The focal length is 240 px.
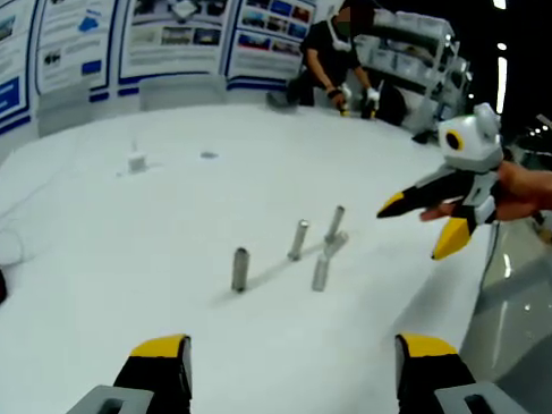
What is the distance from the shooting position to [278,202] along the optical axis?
0.411 meters

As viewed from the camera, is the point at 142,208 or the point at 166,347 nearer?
the point at 166,347

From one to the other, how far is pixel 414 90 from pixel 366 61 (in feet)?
2.049

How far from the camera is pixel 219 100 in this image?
1074 mm

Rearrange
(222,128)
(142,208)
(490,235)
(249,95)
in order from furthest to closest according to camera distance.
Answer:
(249,95), (222,128), (490,235), (142,208)

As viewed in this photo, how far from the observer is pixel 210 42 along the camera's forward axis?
1.751 m

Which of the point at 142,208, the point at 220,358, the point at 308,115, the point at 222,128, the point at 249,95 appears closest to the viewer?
the point at 220,358

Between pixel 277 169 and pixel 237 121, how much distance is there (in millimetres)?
395

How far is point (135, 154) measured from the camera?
1.317 ft

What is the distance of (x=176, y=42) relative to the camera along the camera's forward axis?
156.8 cm

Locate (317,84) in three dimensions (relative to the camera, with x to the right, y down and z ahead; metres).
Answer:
(0.262, -0.808, 1.420)

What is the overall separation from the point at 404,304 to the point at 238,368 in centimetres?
21.6

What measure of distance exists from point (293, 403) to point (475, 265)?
1.424ft

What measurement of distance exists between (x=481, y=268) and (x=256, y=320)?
450 mm

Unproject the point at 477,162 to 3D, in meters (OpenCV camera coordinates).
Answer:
(0.222, -0.055, 0.195)

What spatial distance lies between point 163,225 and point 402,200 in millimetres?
328

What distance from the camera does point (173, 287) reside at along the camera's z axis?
23.6cm

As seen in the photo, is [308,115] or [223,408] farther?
[308,115]

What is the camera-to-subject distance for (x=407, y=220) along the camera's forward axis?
0.439 m

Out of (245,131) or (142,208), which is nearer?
(142,208)

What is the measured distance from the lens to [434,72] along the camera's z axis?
62.38 inches

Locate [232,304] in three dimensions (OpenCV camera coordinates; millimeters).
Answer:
(-46, 100, 233)

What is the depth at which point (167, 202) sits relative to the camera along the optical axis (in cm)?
36.0
